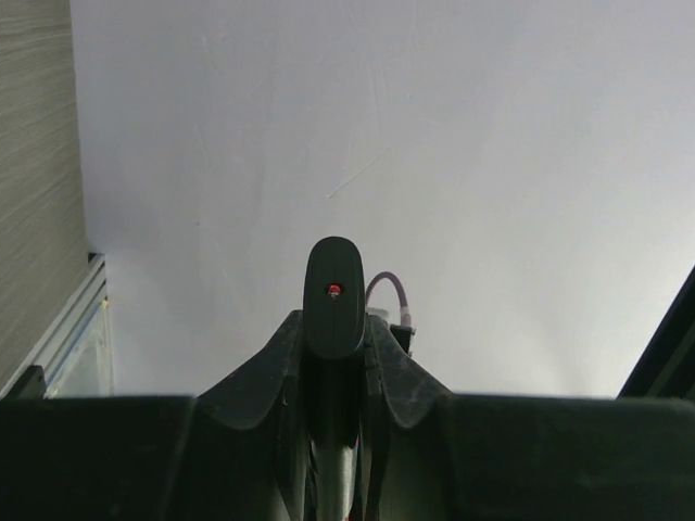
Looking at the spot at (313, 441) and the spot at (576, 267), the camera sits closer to the spot at (313, 441).
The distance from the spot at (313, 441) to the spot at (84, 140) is 0.56 metres.
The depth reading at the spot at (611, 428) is 0.03 metres.
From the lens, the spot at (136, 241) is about 0.64 metres away.
